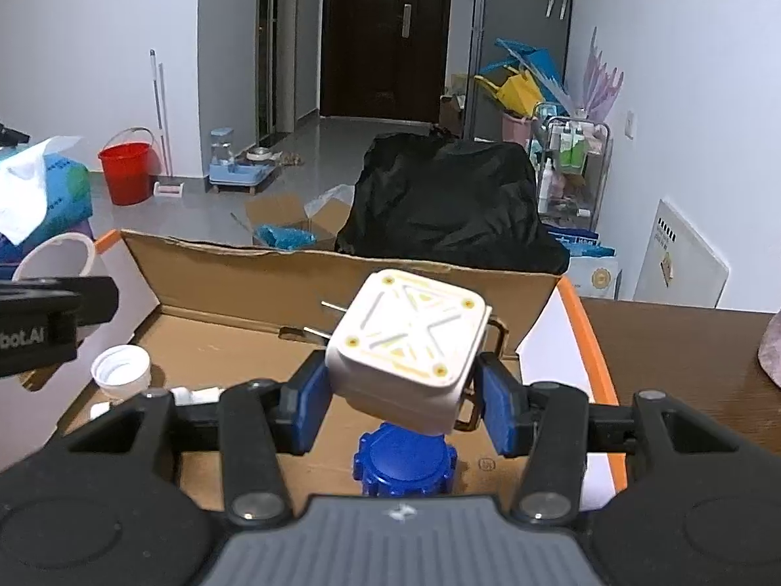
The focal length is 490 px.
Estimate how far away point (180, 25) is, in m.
2.211
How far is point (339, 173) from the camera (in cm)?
302.2
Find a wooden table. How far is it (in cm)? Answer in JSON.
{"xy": [699, 364], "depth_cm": 33.1}
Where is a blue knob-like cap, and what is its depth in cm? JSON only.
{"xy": [403, 460], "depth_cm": 22.7}
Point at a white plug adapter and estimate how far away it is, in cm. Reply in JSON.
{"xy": [410, 351], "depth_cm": 12.8}
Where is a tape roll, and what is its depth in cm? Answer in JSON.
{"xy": [58, 259], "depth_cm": 17.7}
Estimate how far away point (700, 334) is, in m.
0.370
